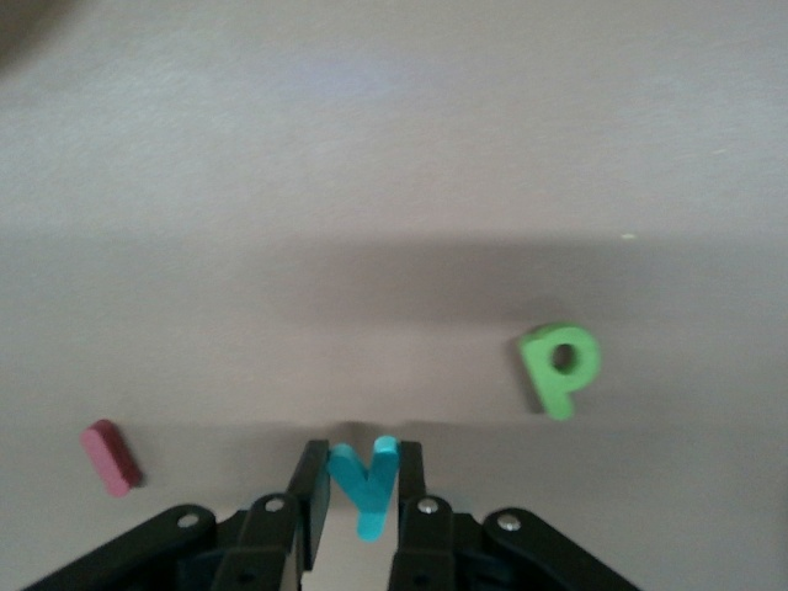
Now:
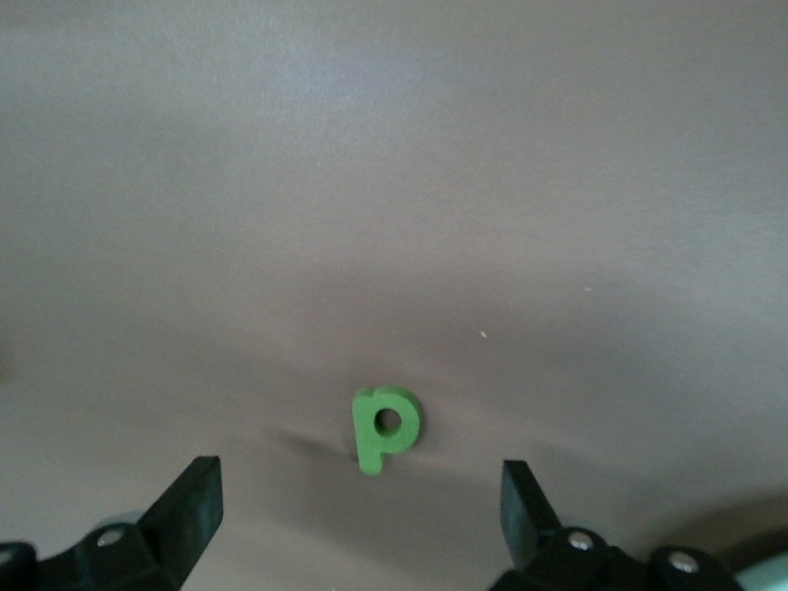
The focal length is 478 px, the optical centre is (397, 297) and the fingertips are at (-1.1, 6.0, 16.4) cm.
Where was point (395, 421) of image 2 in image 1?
[569, 356]
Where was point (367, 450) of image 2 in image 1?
[552, 394]
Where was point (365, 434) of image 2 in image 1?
[545, 379]
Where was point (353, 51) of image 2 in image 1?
out of view
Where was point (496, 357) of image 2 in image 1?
[648, 255]
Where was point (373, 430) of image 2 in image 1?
[552, 372]
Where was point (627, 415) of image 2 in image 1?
out of view
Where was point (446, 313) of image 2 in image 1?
[584, 228]
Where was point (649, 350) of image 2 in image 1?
out of view
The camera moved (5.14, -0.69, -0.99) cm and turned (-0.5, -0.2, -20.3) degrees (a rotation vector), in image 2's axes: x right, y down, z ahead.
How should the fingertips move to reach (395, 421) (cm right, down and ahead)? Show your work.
Match in image 1: (569, 356)
Lens distortion: small
With the camera's turn undone = (569, 356) rotated by (0.5, 0.2, 20.3) degrees = (540, 408)
Shift in x = 540 - 395 = 145 px
Pixels from centre = 540 - 397 = 143 px
Depth = (focal length × move right - pixels from centre × move ahead) / shift = (478 × 5.14 - 143 × (-0.99)) / 145 = (2456.92 - (-141.57)) / 145 = 2598.49 / 145 = 17.9 cm
Right of the camera = (x - centre x) × depth / focal length = (395 - 397) × 17.9 / 478 = -0.1 cm
Down from the camera = (y - centre y) × depth / focal length = (421 - 297) × 17.9 / 478 = 4.6 cm
Offset = (right, down, depth) - fingertips = (-0.1, 4.6, 17.9) - (-1.1, 6.0, 16.4) = (1.0, -1.4, 1.5) cm
If I closed now, would that point be between the fingertips? no
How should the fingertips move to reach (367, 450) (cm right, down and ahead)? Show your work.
Match in image 1: (552, 394)
Lens distortion: small
With the camera's turn undone = (552, 394) rotated by (0.5, 0.2, 20.3) degrees = (511, 438)
Shift in x = 511 - 367 = 144 px
Pixels from centre = 511 - 397 = 114 px
Depth = (focal length × move right - pixels from centre × move ahead) / shift = (478 × 5.14 - 114 × (-0.99)) / 144 = (2456.92 - (-112.86)) / 144 = 2569.78 / 144 = 17.8 cm
Right of the camera = (x - centre x) × depth / focal length = (367 - 397) × 17.8 / 478 = -1.1 cm
Down from the camera = (y - centre y) × depth / focal length = (450 - 297) × 17.8 / 478 = 5.7 cm
Offset = (right, down, depth) - fingertips = (-1.1, 5.7, 17.8) - (-1.1, 6.0, 16.4) = (0.0, -0.3, 1.4) cm
If I closed now, would that point be between the fingertips? maybe
